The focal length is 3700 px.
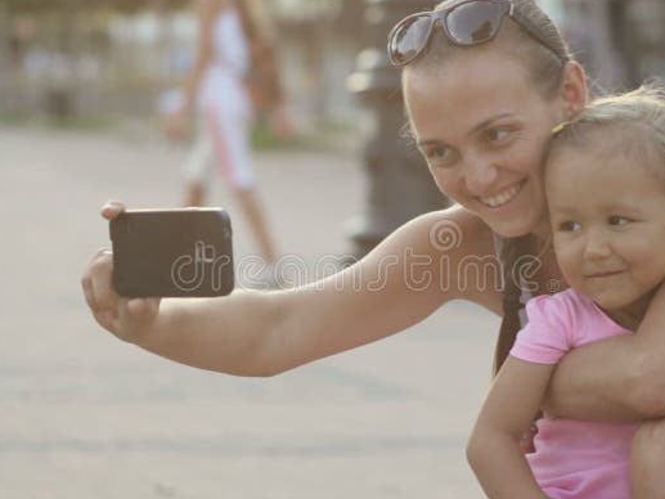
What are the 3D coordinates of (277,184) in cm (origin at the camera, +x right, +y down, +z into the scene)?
(-56, -66, 3749)

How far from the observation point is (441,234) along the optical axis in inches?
242

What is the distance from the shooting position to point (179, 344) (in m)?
6.07

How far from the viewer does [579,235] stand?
213 inches

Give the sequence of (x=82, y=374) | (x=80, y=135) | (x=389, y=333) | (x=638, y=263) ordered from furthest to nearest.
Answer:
(x=80, y=135)
(x=82, y=374)
(x=389, y=333)
(x=638, y=263)

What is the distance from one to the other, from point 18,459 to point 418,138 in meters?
4.75

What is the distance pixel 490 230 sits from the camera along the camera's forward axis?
6.11 metres

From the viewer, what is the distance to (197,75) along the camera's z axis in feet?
63.9

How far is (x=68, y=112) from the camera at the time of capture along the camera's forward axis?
258 feet

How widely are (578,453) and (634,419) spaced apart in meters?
0.17

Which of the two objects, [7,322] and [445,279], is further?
[7,322]

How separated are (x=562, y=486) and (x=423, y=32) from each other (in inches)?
29.0

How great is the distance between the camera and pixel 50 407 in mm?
12039

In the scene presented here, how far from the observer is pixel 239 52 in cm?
1972

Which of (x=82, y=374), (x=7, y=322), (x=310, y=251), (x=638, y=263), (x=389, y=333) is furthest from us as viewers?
(x=310, y=251)

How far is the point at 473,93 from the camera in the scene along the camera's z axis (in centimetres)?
560

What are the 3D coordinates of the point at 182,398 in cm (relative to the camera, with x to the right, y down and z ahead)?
(-51, 50, 1248)

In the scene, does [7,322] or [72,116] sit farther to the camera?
[72,116]

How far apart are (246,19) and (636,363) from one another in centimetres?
1472

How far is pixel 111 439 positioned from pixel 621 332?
5.58 meters

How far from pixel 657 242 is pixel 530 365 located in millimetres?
269

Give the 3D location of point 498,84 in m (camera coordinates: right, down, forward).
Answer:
(0.25, -0.25, 5.61)
